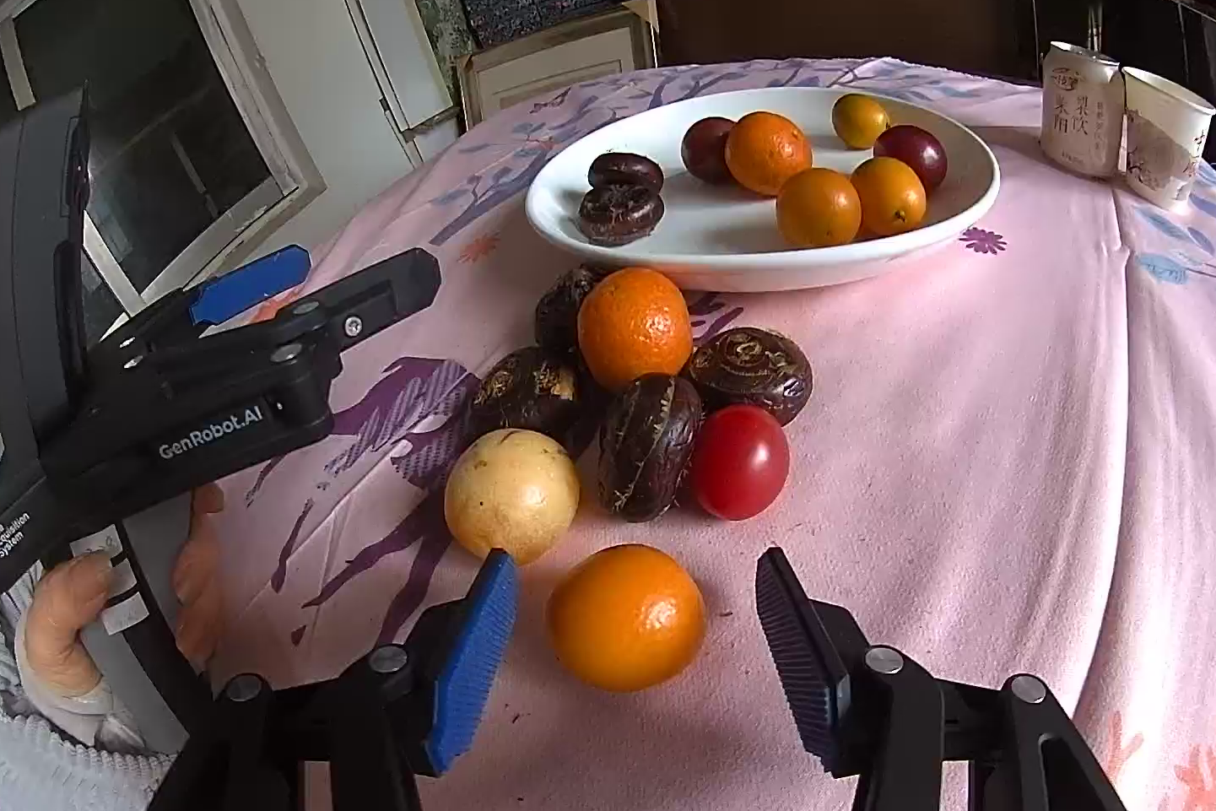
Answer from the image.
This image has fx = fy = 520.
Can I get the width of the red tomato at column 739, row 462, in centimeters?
2.7
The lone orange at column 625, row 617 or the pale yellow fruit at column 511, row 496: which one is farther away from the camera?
pale yellow fruit
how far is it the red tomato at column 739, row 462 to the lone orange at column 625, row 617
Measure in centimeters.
5.2
